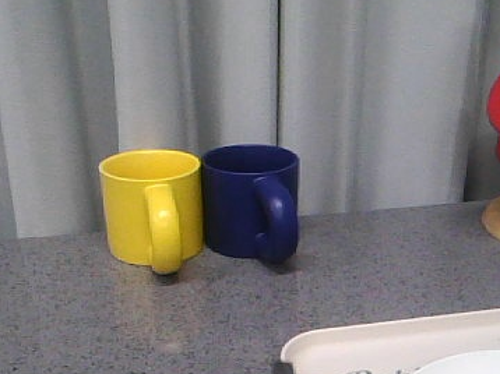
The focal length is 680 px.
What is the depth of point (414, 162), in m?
0.699
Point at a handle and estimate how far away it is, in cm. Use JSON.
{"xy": [165, 244], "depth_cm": 54.8}
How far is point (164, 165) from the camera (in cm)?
63.5
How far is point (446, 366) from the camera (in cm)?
42.9
